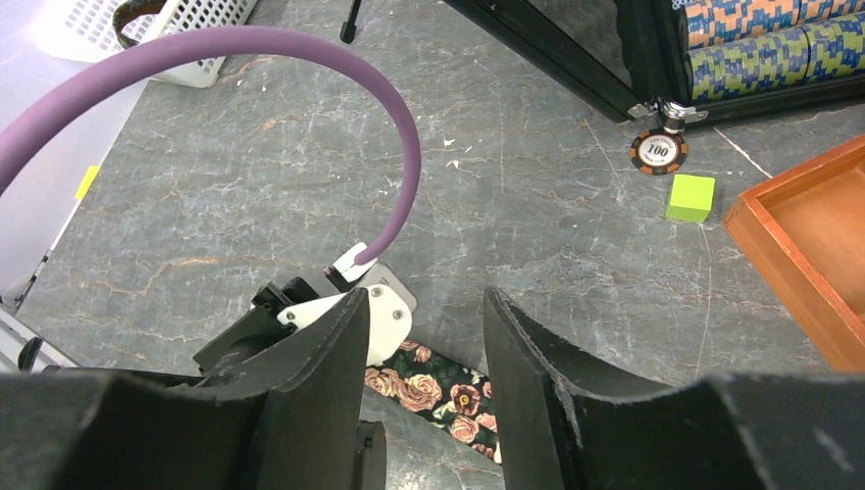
Input: Would the centre of the photo get closer to the chip @ (659, 148) if the chip @ (659, 148) were nudged slightly rightward?
Output: no
Input: Measured horizontally, which side edge of the photo is a shorter distance from the chip @ (659, 148): right or left?
Output: right
